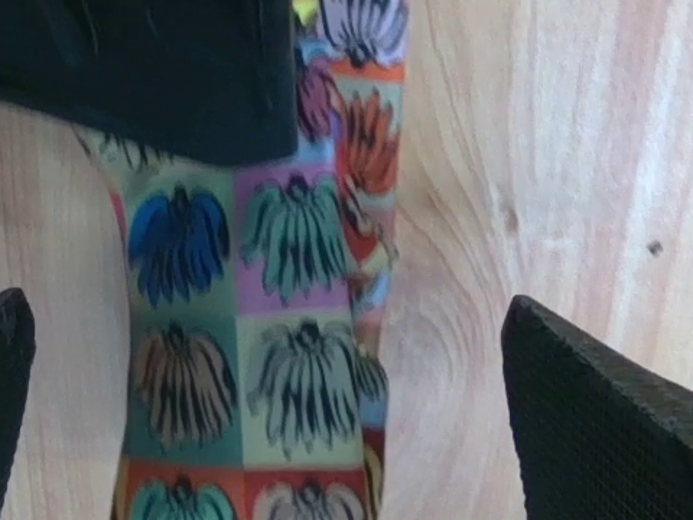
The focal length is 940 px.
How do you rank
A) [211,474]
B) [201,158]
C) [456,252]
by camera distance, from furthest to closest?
[456,252]
[211,474]
[201,158]

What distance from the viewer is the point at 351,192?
155 mm

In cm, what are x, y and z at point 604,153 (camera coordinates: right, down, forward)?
(4.4, -1.8, 16.4)

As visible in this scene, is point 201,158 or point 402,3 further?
point 402,3

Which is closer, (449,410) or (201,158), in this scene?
(201,158)

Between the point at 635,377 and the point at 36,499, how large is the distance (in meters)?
0.125

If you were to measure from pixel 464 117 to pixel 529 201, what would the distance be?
0.77 inches

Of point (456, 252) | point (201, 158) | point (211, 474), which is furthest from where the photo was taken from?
point (456, 252)

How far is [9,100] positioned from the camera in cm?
10.6

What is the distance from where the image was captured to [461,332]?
0.176 m

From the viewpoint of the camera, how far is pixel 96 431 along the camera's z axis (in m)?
0.181

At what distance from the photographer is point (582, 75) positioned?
0.158 metres

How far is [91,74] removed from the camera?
0.105 m

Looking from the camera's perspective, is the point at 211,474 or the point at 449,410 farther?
the point at 449,410

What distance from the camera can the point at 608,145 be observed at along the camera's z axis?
6.43 inches

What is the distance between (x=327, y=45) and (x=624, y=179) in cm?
5.8

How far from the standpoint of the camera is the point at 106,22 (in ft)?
0.320

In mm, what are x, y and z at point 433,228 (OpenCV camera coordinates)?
(15, -6, 168)

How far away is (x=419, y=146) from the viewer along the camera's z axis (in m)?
0.162

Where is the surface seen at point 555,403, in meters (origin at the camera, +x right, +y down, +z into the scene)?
(0.026, 0.018, 0.124)

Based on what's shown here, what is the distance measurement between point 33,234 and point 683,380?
0.405 feet

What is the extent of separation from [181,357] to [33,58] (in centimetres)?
6.1
